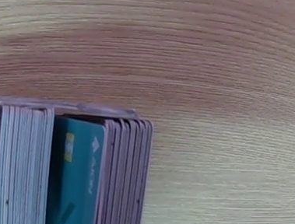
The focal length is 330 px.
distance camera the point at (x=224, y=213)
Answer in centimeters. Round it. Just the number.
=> 19
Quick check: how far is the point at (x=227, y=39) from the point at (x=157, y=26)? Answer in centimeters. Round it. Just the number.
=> 4
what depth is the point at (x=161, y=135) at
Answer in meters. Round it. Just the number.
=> 0.18
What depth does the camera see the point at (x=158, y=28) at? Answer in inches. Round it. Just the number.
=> 7
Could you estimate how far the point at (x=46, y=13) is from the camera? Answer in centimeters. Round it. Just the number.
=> 18
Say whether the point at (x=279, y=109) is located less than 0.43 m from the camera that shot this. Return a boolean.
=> true
